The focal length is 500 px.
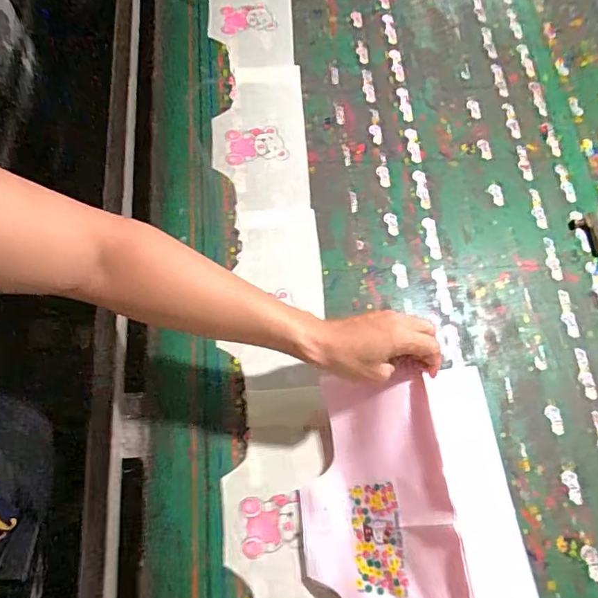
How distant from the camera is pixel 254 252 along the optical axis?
25.91 inches

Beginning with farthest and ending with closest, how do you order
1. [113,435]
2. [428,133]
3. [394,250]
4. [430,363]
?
[428,133] > [394,250] > [113,435] > [430,363]

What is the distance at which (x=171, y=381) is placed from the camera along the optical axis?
599 mm

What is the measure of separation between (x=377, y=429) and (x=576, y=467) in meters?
0.244

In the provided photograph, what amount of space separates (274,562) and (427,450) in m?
0.204

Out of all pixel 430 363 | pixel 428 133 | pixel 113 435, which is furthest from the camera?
pixel 428 133

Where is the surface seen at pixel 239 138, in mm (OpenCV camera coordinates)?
(-89, -234, 722)

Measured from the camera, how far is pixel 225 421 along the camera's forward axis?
585 millimetres

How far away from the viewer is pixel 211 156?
71.2 cm

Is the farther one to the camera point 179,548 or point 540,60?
point 540,60

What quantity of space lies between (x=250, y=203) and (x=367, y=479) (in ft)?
1.259

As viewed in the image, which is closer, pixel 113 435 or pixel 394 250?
pixel 113 435

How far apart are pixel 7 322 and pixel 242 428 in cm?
29.6

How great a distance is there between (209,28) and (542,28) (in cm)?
53.6

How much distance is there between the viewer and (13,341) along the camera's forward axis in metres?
0.542

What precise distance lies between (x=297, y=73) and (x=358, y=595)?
0.700 meters

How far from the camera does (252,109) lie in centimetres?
73.8

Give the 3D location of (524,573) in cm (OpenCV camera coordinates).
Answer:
(23.5, 29.1, 55.0)

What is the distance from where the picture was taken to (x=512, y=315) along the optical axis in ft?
2.151

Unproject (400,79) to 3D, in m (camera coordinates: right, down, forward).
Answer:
(0.150, -0.333, 0.780)

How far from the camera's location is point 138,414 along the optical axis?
585 mm

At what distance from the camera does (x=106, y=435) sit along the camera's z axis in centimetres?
57.9
